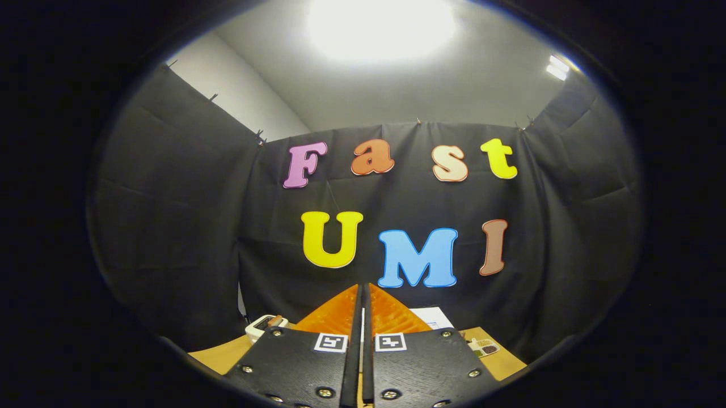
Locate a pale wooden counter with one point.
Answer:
(218,353)

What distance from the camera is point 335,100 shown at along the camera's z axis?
1.888 metres

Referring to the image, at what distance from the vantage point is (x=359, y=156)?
37.01 inches

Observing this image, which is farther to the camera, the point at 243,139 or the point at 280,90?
the point at 280,90

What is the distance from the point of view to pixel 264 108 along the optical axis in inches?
58.87

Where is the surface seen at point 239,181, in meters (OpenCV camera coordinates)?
(-0.789, -0.210, 0.931)

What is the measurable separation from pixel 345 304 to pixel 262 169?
1.190 meters

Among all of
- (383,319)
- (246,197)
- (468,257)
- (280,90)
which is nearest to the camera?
(383,319)

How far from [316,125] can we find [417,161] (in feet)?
6.970

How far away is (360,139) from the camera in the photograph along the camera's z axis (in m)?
0.972

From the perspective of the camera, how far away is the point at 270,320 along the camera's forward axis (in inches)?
23.00

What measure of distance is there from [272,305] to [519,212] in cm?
141.3

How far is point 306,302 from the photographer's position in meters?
0.792

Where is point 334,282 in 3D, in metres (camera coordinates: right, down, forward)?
(-0.154, 0.377, 0.793)

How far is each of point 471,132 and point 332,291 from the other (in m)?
1.218

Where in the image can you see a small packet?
(483, 346)

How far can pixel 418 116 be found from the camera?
6.791 ft

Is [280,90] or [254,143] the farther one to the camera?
[280,90]

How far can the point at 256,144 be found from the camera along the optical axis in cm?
107.2
